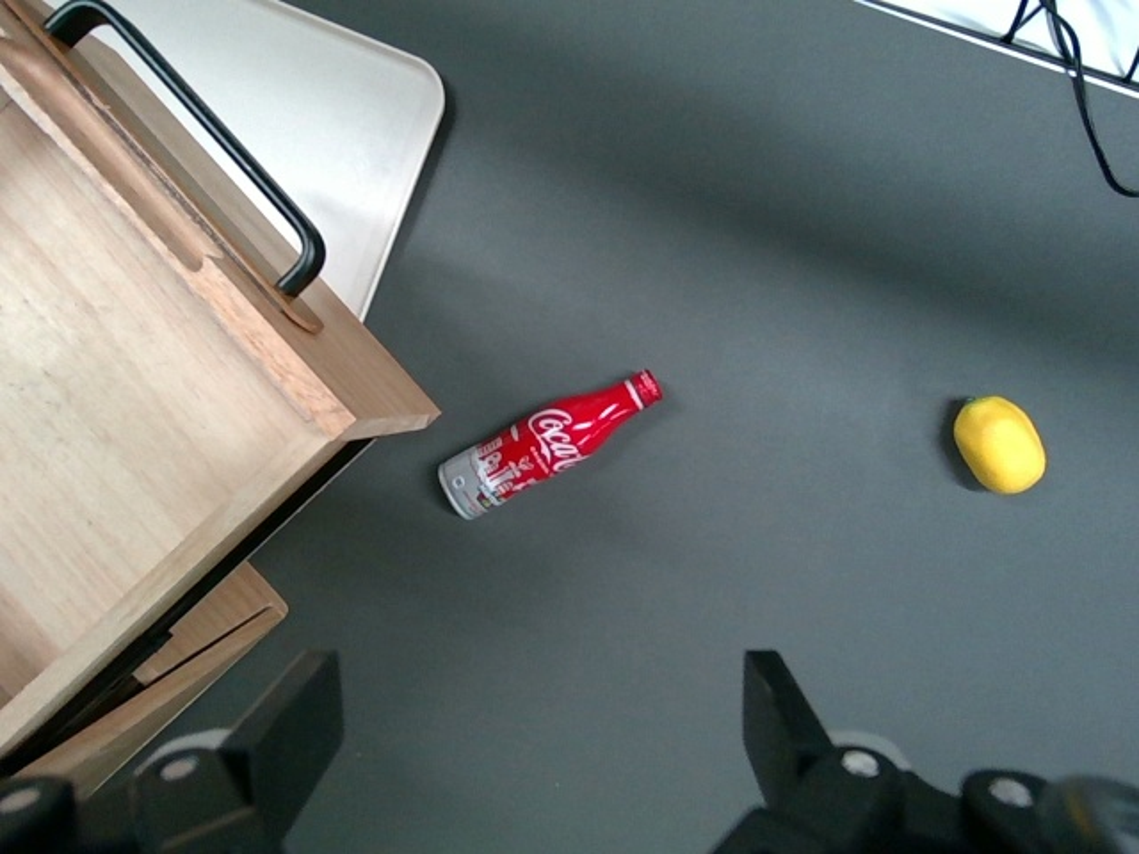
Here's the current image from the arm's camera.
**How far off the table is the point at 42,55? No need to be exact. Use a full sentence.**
Measured up from the table, the point at 42,55 is at 31 cm.

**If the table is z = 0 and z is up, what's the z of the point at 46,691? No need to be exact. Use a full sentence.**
The point at 46,691 is 32 cm above the table.

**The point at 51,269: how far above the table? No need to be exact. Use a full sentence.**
The point at 51,269 is 23 cm above the table.

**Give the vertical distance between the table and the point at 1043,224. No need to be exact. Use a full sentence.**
The point at 1043,224 is 0 cm above the table.

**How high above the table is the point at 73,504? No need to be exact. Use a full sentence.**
Relative to the table, the height of the point at 73,504 is 23 cm.

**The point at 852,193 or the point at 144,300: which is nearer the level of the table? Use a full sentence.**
Of the point at 852,193 and the point at 144,300, the point at 852,193 is lower.

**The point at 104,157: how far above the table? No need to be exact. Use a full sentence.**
The point at 104,157 is 33 cm above the table.

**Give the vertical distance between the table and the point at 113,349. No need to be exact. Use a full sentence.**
Measured up from the table, the point at 113,349 is at 23 cm.

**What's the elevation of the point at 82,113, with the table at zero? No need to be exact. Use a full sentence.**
Relative to the table, the height of the point at 82,113 is 32 cm.

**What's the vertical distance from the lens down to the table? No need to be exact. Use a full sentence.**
The camera is 58 cm above the table.

